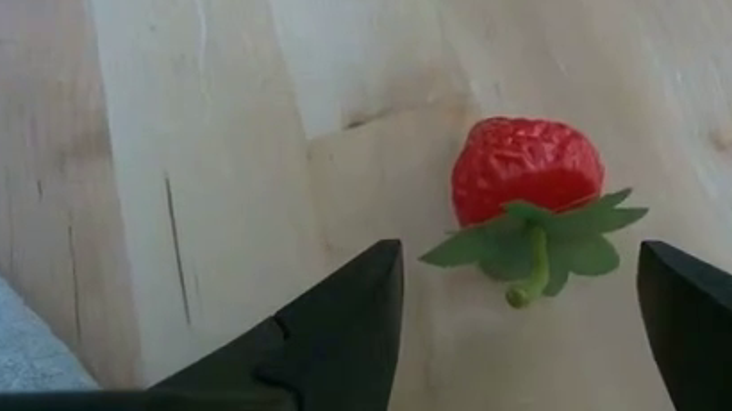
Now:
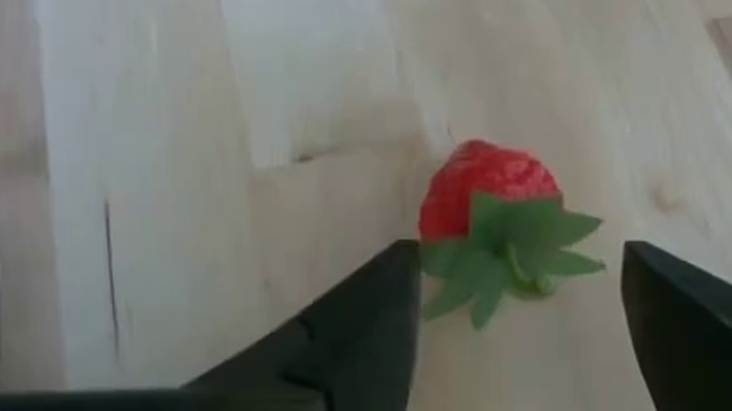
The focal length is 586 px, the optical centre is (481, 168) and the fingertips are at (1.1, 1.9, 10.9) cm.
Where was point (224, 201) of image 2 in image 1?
[279, 170]
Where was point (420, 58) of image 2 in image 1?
[461, 21]
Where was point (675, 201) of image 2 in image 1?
out of view
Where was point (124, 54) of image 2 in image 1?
[174, 41]
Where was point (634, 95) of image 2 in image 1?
[681, 39]
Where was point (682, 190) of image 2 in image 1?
out of view
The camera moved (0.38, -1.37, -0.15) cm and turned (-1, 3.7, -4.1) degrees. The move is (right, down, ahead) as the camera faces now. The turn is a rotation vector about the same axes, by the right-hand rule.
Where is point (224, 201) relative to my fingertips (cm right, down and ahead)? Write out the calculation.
Same point in image 1: (279, 170)
Lens distortion: small
With the camera's turn undone = (279, 170) rotated by (1, -3.7, 4.1) degrees = (236, 144)
Parallax in y = 144 - 201 = -57 px
Pixels from centre = 144 - 168 = -24 px
Depth = (focal length * move down - pixels from centre * move ahead) / parallax = (586 * (-1.37) - (-24) * (-0.15)) / (-57) = (-802.82 - 3.6) / (-57) = -806.42 / (-57) = 14.1 cm
Right of the camera = (x - centre x) * depth / focal length = (224 - 481) * 14.1 / 586 = -6.2 cm
Down from the camera = (y - centre y) * depth / focal length = (201 - 168) * 14.1 / 586 = 0.8 cm
From the fingertips = (right, down, depth) - fingertips = (-6.2, 0.8, 14.1) - (1.1, 1.9, 10.9) = (-7.3, -1.1, 3.2) cm
Between the fingers? no
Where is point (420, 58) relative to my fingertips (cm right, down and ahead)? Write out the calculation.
Same point in image 1: (461, 21)
Lens distortion: small
With the camera's turn undone = (461, 21) rotated by (1, -3.7, 4.1) degrees = (434, 7)
Parallax in y = 7 - 58 = -51 px
Pixels from centre = 7 - 168 = -161 px
Depth = (focal length * move down - pixels from centre * move ahead) / parallax = (586 * (-1.37) - (-161) * (-0.15)) / (-51) = (-802.82 - 24.15) / (-51) = -826.97 / (-51) = 16.2 cm
Right of the camera = (x - centre x) * depth / focal length = (420 - 481) * 16.2 / 586 = -1.7 cm
Down from the camera = (y - centre y) * depth / focal length = (58 - 168) * 16.2 / 586 = -3.0 cm
From the fingertips = (right, down, depth) - fingertips = (-1.7, -3.0, 16.2) - (1.1, 1.9, 10.9) = (-2.8, -4.9, 5.3) cm
Between the fingers? no
